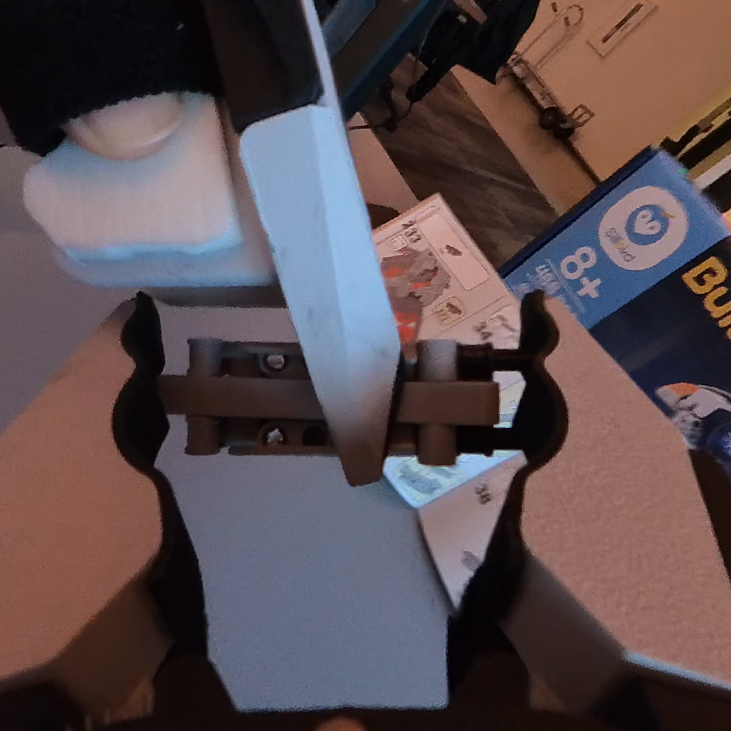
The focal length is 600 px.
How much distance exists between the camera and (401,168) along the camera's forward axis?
2860 millimetres

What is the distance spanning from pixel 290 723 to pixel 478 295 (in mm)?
336

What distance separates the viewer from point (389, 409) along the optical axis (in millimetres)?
109

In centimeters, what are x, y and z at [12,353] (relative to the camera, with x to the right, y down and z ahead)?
(-15.1, -0.6, 25.2)

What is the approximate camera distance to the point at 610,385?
102 millimetres

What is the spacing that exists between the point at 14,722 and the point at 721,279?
1.105 feet

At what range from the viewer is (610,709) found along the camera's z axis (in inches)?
2.59

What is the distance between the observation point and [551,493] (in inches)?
3.20

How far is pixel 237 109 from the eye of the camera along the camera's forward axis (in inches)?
3.52

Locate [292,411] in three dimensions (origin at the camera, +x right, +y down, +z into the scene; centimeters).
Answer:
(-1.4, 0.8, 11.5)

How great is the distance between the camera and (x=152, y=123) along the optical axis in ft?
0.321

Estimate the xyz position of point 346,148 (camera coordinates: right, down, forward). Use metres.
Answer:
(-0.003, -0.036, 0.097)

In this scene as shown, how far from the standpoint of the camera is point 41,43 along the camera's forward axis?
91mm

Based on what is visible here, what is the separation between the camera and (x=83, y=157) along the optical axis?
4.07 inches
